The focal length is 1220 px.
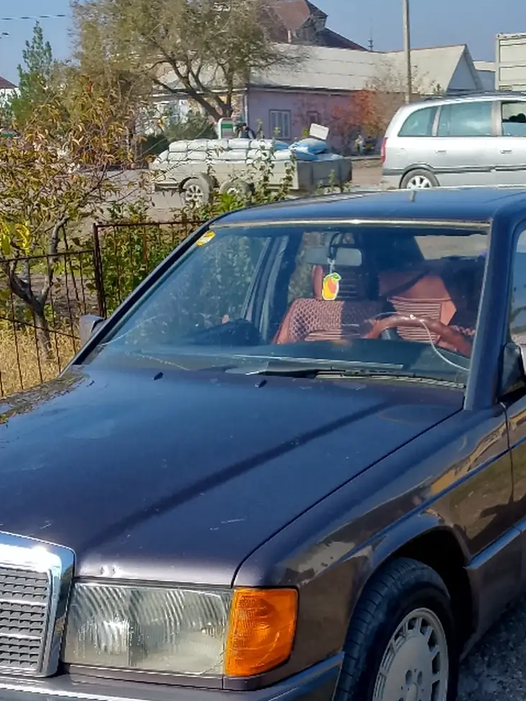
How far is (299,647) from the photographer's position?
279 centimetres

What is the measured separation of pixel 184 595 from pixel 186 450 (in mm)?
638

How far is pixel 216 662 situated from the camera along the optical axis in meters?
2.73

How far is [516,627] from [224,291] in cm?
166

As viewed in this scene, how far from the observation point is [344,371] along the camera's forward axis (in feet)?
12.8

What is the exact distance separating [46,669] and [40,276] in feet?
23.7

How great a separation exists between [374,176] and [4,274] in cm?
2347

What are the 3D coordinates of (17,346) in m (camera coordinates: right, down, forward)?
(-1.67, -0.03, 8.42)

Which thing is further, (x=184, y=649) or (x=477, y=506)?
(x=477, y=506)

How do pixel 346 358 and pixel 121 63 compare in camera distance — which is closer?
pixel 346 358

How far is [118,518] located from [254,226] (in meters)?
1.92

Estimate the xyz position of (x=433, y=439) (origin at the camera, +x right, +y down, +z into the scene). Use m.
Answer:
(0.48, 0.25, 3.40)

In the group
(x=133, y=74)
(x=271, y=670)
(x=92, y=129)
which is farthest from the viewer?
(x=133, y=74)

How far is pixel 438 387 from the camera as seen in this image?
3.72 m

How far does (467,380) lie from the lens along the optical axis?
3727mm

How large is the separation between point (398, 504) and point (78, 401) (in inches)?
49.9

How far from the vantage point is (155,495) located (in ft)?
10.1

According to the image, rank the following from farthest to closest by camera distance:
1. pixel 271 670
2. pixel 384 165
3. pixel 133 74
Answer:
pixel 133 74 → pixel 384 165 → pixel 271 670

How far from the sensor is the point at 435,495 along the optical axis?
10.8ft

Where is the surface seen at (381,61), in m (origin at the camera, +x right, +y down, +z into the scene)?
(6.18, -15.04, 63.53)

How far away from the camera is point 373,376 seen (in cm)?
384

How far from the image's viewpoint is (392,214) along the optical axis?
14.3 ft

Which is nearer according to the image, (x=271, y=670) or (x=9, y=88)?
(x=271, y=670)
